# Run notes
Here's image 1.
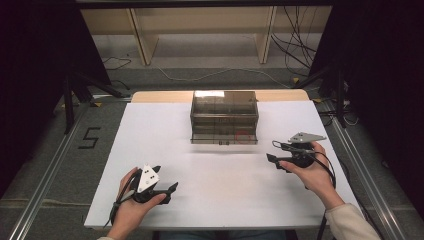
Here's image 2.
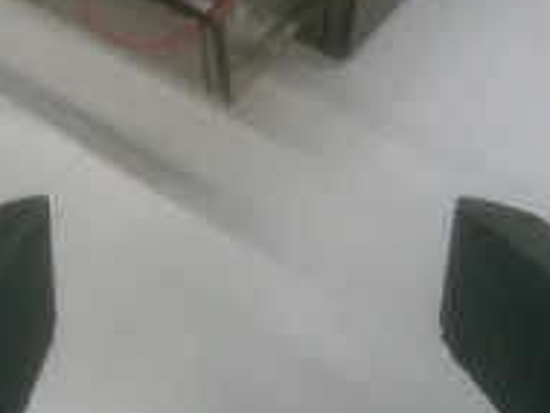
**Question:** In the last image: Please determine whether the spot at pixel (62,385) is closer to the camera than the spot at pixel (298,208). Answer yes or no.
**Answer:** yes

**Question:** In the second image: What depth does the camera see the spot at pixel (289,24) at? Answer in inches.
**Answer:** 7.4in

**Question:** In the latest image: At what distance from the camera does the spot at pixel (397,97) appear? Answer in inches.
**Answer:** 8.8in

